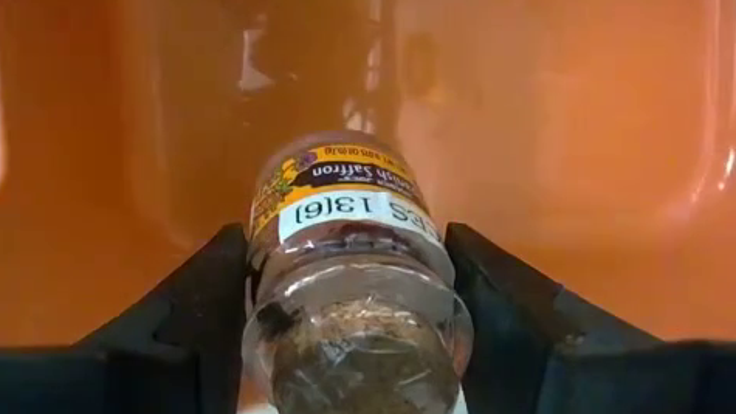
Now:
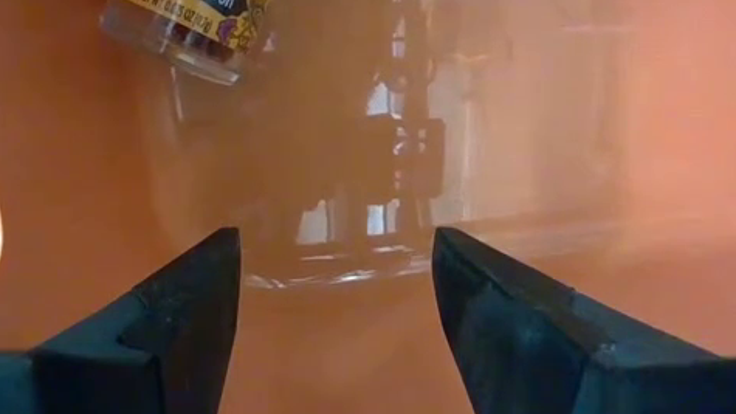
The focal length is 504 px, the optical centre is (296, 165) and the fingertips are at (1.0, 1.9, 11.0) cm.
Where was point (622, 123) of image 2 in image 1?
[556, 154]
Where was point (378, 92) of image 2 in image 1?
[353, 120]
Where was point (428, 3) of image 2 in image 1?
[400, 42]
